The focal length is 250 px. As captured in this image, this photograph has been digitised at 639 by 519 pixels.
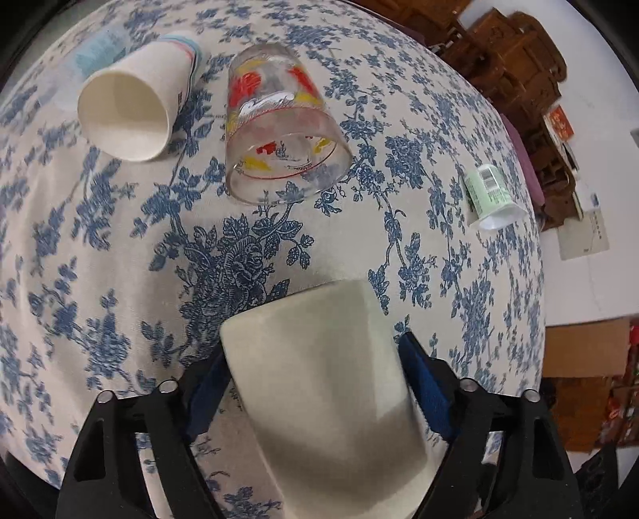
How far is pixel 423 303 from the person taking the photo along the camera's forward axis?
184 millimetres

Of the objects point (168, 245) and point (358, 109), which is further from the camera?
point (358, 109)

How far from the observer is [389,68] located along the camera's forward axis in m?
0.24

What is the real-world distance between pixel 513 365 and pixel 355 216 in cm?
31.2

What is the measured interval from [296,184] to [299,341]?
0.352 ft

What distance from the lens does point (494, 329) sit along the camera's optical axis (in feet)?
0.75

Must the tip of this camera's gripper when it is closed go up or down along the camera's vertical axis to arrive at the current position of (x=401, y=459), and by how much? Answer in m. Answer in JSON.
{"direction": "down", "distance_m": 0.044}

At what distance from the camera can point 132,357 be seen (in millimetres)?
99

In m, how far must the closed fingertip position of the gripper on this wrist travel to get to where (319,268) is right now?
0.04

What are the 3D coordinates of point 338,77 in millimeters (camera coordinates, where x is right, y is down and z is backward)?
(19, -201, -196)

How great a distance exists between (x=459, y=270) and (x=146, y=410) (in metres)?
0.25

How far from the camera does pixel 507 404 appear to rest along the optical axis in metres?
0.06

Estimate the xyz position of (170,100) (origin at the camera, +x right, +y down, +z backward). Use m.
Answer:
(-0.076, -0.087, -0.085)

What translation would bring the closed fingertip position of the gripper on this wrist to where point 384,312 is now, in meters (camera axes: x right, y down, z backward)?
(0.046, -0.006, -0.036)

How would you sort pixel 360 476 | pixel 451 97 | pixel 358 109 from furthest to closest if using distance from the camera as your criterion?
pixel 451 97 → pixel 358 109 → pixel 360 476

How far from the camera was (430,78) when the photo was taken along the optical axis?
29.4 cm

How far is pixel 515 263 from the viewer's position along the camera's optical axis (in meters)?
0.28

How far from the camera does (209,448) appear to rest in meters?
0.11

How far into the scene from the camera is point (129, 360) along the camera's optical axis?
0.322 ft

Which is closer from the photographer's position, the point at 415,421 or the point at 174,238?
the point at 415,421

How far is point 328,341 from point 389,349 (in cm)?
2.6

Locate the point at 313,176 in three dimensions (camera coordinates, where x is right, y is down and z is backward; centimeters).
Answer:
(-0.4, -6.5, -15.9)

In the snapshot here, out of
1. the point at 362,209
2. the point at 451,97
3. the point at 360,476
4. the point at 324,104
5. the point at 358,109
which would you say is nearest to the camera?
the point at 360,476

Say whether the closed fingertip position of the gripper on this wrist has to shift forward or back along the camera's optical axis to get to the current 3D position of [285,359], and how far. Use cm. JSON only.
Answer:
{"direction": "back", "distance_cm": 4.6}

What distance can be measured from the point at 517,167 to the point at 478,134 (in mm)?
193

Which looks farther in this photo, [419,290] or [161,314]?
[419,290]

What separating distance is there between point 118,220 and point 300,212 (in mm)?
116
